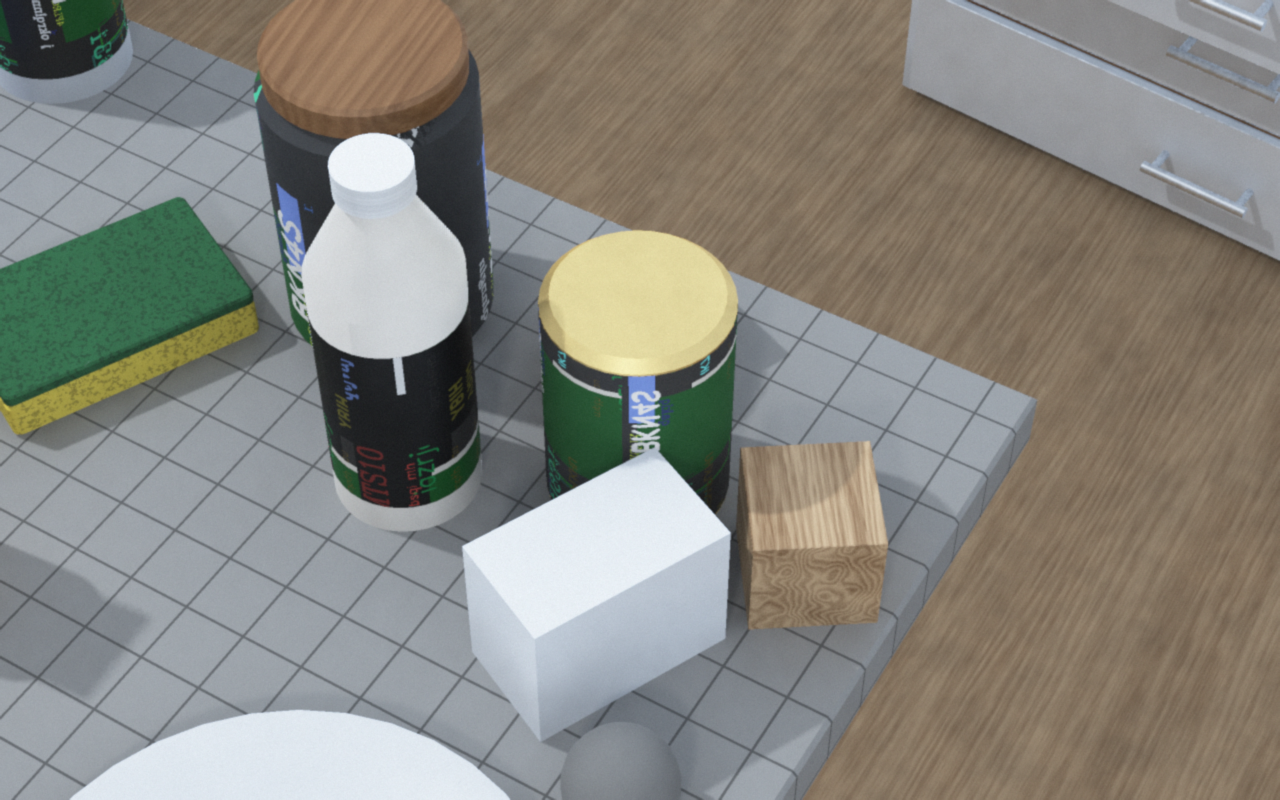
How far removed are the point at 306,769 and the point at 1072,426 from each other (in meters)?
1.379

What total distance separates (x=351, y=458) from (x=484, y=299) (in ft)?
0.382

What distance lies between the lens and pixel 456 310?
81.9 cm

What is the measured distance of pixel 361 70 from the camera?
854 mm

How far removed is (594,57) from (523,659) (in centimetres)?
169.1

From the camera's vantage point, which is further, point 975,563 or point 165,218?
point 975,563

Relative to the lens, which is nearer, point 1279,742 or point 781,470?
point 781,470

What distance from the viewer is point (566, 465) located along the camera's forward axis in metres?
0.860

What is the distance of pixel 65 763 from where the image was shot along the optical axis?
2.686 ft

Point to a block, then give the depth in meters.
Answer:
(597, 592), 0.789 meters

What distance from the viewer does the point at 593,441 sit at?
837mm

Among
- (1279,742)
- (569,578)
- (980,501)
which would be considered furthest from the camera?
(1279,742)

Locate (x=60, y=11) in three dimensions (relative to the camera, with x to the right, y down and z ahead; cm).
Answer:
(-26.5, -17.8, 102.2)

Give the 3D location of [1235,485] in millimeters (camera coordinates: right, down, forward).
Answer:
(541, 78, 2029)

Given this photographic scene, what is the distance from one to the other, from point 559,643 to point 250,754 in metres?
0.121

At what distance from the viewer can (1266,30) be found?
192.4 centimetres

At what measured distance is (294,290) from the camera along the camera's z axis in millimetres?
931

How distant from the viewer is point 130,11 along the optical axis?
8.121 feet

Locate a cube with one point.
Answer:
[810,535]
